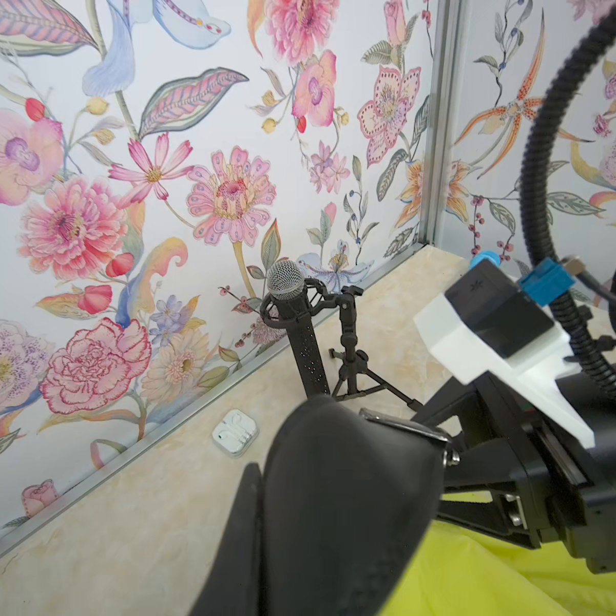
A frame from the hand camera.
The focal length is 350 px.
small tripod pixel = <349, 327>
true width of the white earphone case = 6.0 cm.
